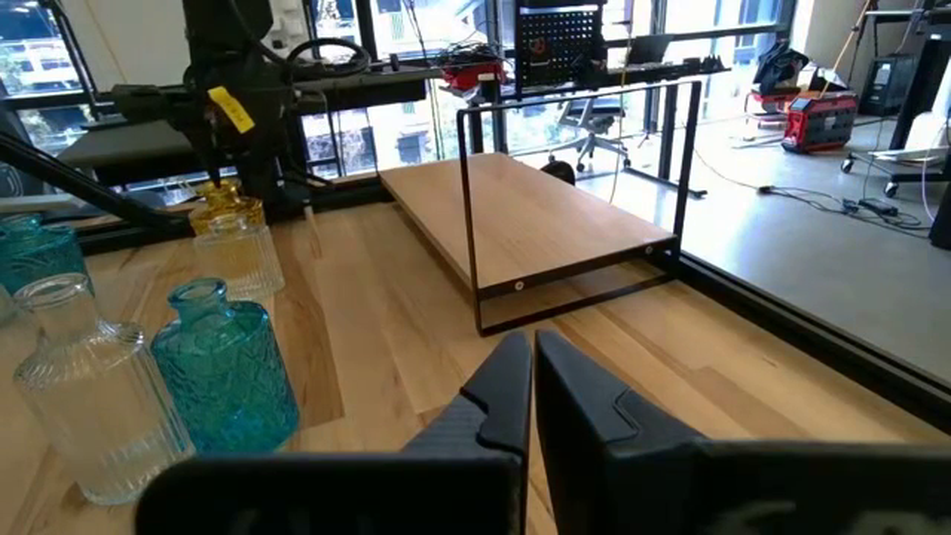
Prompt: How far off is the black frame rail at <661, 251> from whoever took this picture? In mm, please. Use a full sentence.
Response: The z-distance from the camera to the black frame rail at <661, 251> is 466 mm.

Prompt: you're the gripper. is the teal vase at <216, 351> less than 100 mm from your fingertips? Answer yes or no.
Response: No.

Prompt: Is the black frame rail at <661, 251> sitting left or right of the fingertips? Use a full sentence.
Response: To grasp the black frame rail at <661, 251>, the jaws have to slide right.

